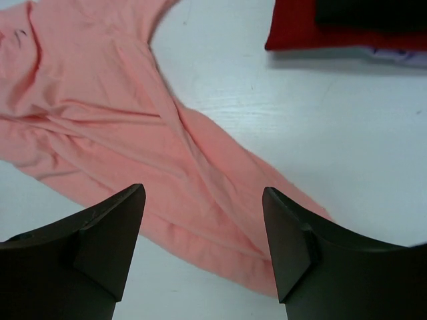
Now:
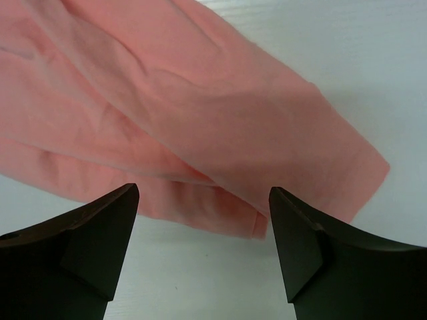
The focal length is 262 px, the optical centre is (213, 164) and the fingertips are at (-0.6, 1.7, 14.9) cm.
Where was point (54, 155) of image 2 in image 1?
[176, 227]
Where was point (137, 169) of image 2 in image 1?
[218, 241]
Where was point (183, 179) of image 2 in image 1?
[245, 251]
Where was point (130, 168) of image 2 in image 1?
[215, 240]
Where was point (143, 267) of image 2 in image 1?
out of view
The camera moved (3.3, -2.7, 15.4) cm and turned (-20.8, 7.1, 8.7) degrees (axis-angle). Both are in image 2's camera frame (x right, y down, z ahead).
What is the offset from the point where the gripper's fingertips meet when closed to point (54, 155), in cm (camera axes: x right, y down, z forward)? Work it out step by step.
In image 1: (176, 227)
Lens distortion: small
Without the rotation = (176, 227) rotated by (20.8, -7.1, -8.7) degrees = (146, 138)
Disparity in x = 146 - 54 = 92 px
Pixels from centre = 146 - 213 = -67 px
Depth = (focal length · move right - pixels from centre · move ahead) / disparity = (262 · 3.3 - (-67) · 15.4) / 92 = (864.6 - (-1031.8)) / 92 = 1896.4 / 92 = 20.6 cm
Right of the camera = (x - centre x) · depth / focal length = (54 - 213) · 20.6 / 262 = -12.5 cm
Down from the camera = (y - centre y) · depth / focal length = (155 - 164) · 20.6 / 262 = -0.7 cm
Offset = (right, down, depth) - fingertips = (-12.5, -0.7, 20.6) - (-0.6, 1.7, 14.9) = (-11.9, -2.4, 5.7) cm
Would the fingertips close on that exact spot? no
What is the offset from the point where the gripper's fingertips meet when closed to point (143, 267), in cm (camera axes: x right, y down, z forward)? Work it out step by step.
In image 1: out of view, so can't triangulate
Depth by eye ≈ 23.9 cm
Right of the camera = (x - centre x) · depth / focal length = (143 - 213) · 23.9 / 262 = -6.4 cm
Down from the camera = (y - centre y) · depth / focal length = (267 - 164) · 23.9 / 262 = 9.4 cm
Offset = (right, down, depth) - fingertips = (-6.4, 9.4, 23.9) - (-0.6, 1.7, 14.9) = (-5.8, 7.7, 9.0) cm
Would the fingertips close on that exact spot? no
